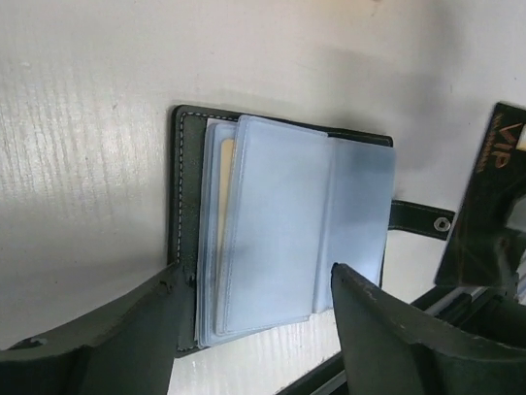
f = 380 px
Tell me whether the jaws would still fall short of the tan credit card located at x=227, y=148 once pushed 9.4 cm along their axis. Answer yes or no.
no
How far laterally do the gripper fingers have to travel to be aligned with the tan credit card located at x=227, y=148? Round it.
About 1 cm left, I think.
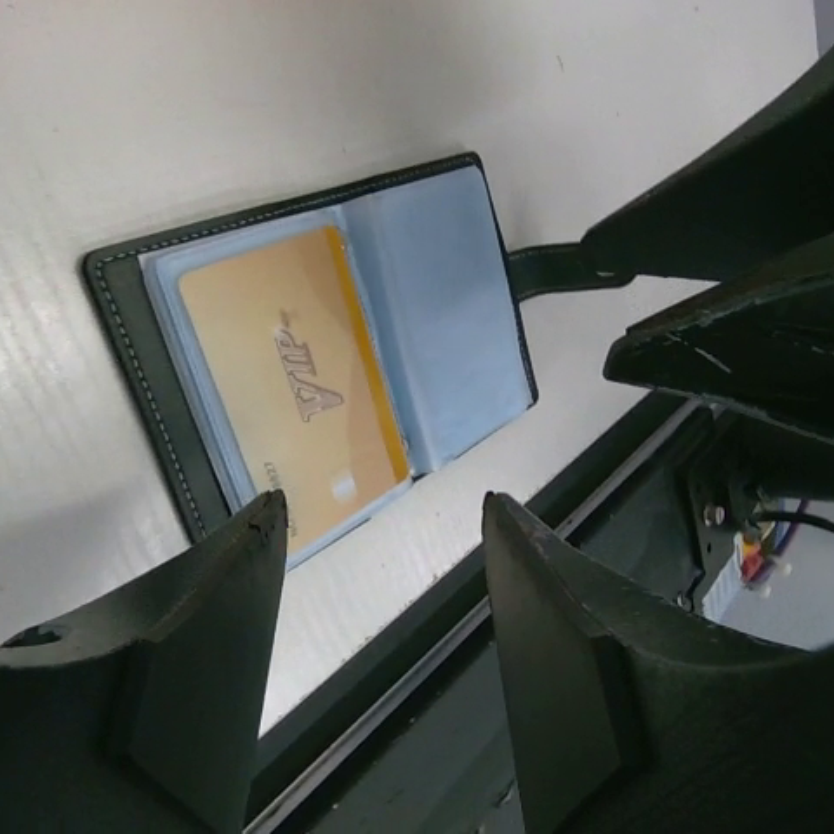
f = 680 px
Tell me whether the jaws would still fall short of the card holder located at x=403, y=244 once pushed 15 cm along their axis. Answer yes or no.
no
How far laterally do the gripper fingers have to travel to be aligned with the tan credit card located at x=284, y=334? Round it.
About 3 cm left, I think.
